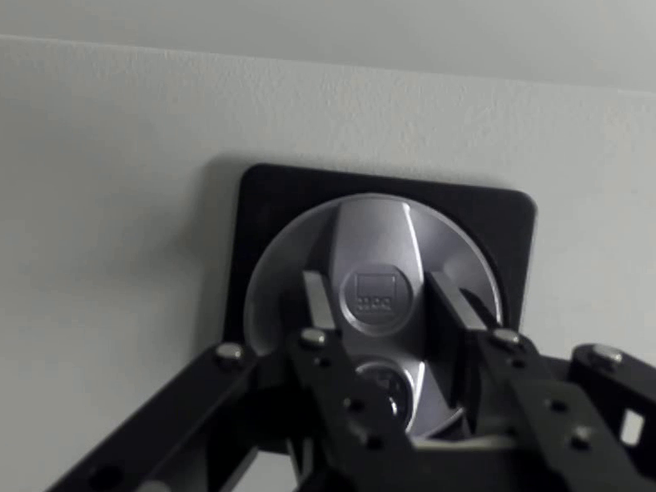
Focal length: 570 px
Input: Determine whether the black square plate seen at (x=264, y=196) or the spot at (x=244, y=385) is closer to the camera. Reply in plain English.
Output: In the depth comparison of the black square plate seen at (x=264, y=196) and the spot at (x=244, y=385), the closer one is the spot at (x=244, y=385).
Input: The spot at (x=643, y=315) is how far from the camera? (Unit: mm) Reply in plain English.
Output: The distance between the lens and the spot at (x=643, y=315) is 241 mm.
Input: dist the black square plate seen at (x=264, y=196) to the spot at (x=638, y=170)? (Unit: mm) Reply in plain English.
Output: Straight-line distance, the black square plate seen at (x=264, y=196) to the spot at (x=638, y=170): 147 mm.
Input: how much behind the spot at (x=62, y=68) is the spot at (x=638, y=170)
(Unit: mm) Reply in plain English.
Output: The difference in camera distance, the spot at (x=638, y=170) minus the spot at (x=62, y=68), is 35 mm.
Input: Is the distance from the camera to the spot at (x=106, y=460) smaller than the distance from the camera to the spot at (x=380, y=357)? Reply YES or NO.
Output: YES
